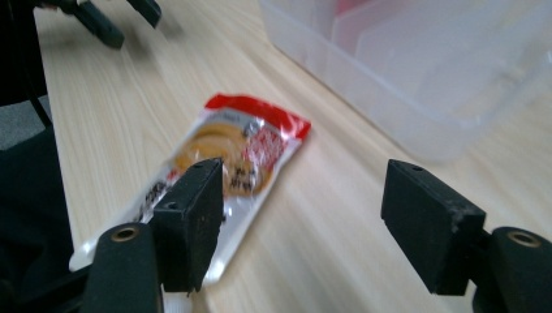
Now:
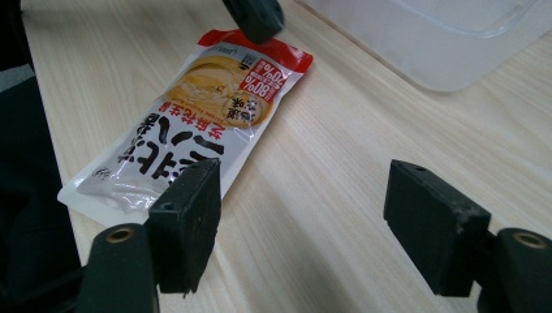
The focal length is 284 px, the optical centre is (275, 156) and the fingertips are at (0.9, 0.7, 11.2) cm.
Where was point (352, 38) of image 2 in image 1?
[348, 103]
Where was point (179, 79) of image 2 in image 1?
[185, 145]
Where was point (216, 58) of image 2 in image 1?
[221, 125]
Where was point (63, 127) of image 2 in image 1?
[76, 187]
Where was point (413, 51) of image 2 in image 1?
[403, 125]
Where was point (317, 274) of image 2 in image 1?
out of view
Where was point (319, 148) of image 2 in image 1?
[316, 214]
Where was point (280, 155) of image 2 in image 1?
[279, 223]
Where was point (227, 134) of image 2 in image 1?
[229, 203]
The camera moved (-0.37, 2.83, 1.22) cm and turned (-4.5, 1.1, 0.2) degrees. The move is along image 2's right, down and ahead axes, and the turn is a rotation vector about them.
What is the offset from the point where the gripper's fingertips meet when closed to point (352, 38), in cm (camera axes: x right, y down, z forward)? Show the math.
Match in image 1: (348, 103)
Lens distortion: small
Without the rotation = (348, 103) rotated by (4.5, -1.1, -0.2) degrees = (343, 80)
Disparity in y = 80 - 38 = 42 px
Pixels from centre = 80 - 156 = -76 px
Depth = (focal length * move down - pixels from centre * move ahead) / disparity = (284 * 2.83 - (-76) * 1.22) / 42 = (803.72 - (-92.72)) / 42 = 896.44 / 42 = 21.3 cm
Right of the camera = (x - centre x) * depth / focal length = (352 - 275) * 21.3 / 284 = 5.8 cm
Down from the camera = (y - centre y) * depth / focal length = (38 - 156) * 21.3 / 284 = -8.8 cm
Offset = (right, down, depth) - fingertips = (5.8, -8.8, 21.3) - (0.9, 0.7, 11.2) = (4.9, -9.5, 10.1) cm
Between the fingers? no
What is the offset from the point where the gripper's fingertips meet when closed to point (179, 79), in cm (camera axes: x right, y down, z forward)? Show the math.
Match in image 1: (185, 145)
Lens distortion: small
Without the rotation = (185, 145) rotated by (4.5, -1.1, -0.2) degrees = (178, 123)
Disparity in y = 123 - 79 = 44 px
Pixels from centre = 123 - 156 = -33 px
Depth = (focal length * move down - pixels from centre * move ahead) / disparity = (284 * 2.83 - (-33) * 1.22) / 44 = (803.72 - (-40.26)) / 44 = 843.98 / 44 = 19.2 cm
Right of the camera = (x - centre x) * depth / focal length = (179 - 275) * 19.2 / 284 = -6.5 cm
Down from the camera = (y - centre y) * depth / focal length = (79 - 156) * 19.2 / 284 = -5.2 cm
Offset = (right, down, depth) - fingertips = (-6.5, -5.2, 19.2) - (0.9, 0.7, 11.2) = (-7.4, -5.9, 8.0) cm
Between the fingers? no
